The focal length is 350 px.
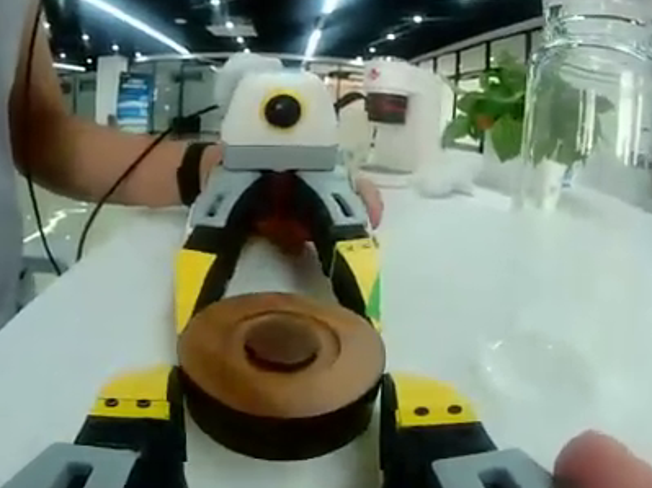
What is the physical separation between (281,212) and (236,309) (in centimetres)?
12.8

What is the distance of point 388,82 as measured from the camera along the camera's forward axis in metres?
0.510

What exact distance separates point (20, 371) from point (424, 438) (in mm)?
155

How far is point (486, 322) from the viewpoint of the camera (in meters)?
0.192

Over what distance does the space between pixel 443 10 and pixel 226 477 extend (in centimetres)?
509.2

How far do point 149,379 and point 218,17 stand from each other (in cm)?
556.6

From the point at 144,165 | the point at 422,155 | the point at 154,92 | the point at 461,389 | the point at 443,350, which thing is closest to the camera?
the point at 461,389

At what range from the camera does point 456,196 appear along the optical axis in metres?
0.531

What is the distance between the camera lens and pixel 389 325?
0.186 meters

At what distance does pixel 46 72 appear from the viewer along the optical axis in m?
0.266

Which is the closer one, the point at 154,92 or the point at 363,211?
the point at 363,211

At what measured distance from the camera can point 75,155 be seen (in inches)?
11.40

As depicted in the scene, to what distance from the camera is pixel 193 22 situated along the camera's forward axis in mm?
4277

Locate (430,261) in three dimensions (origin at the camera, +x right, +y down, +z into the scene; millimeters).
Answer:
(86, 16, 275)

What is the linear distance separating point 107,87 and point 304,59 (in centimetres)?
367.3

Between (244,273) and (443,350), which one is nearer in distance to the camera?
(443,350)

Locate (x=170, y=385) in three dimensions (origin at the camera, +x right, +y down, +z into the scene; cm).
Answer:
(-4.4, 4.3, 8.9)

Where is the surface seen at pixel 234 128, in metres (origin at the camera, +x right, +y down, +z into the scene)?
(-0.057, -0.073, 0.203)

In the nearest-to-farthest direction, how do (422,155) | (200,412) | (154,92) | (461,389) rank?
(200,412) < (461,389) < (422,155) < (154,92)

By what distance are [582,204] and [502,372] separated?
2.318ft

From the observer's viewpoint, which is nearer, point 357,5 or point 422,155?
point 422,155

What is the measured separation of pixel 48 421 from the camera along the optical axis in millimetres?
82

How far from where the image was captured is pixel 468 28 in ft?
13.656
